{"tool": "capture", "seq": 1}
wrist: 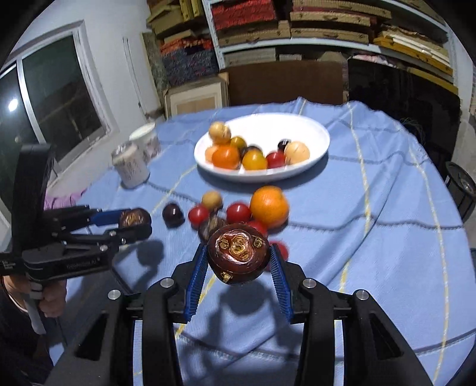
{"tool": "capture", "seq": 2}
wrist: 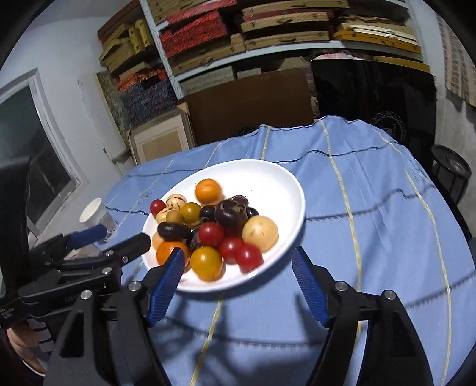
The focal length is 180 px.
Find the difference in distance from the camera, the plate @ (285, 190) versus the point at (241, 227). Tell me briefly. About 5.1 cm further away.
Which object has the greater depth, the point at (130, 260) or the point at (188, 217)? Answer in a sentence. The more distant is the point at (188, 217).
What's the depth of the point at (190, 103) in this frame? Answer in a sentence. It's about 112.4 cm away.
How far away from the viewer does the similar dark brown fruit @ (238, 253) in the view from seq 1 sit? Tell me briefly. Roughly 10.9 cm from the viewpoint.
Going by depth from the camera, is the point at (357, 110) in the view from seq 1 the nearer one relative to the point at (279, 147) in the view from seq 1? no
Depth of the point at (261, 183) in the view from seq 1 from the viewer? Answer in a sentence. The camera is 28.1 cm from the point at (261, 183) in the view from seq 1.
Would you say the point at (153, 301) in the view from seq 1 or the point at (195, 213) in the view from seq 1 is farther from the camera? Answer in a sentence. The point at (195, 213) in the view from seq 1 is deeper.
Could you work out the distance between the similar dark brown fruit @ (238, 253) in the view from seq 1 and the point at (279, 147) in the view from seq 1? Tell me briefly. Straight line: 24.4 cm.
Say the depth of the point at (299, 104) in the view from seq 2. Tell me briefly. Maybe 99.8 cm.
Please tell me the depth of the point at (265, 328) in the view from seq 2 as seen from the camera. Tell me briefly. 15.5 cm.
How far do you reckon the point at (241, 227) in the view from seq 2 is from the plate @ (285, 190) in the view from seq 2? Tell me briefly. Straight line: 9.7 cm.
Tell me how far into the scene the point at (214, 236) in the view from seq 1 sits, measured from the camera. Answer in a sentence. I'd say 11.9 cm.
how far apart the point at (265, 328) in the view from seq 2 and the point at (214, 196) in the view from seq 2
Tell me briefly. Straight line: 21.1 cm.
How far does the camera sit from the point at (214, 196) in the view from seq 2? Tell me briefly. Estimated at 29.9 cm.
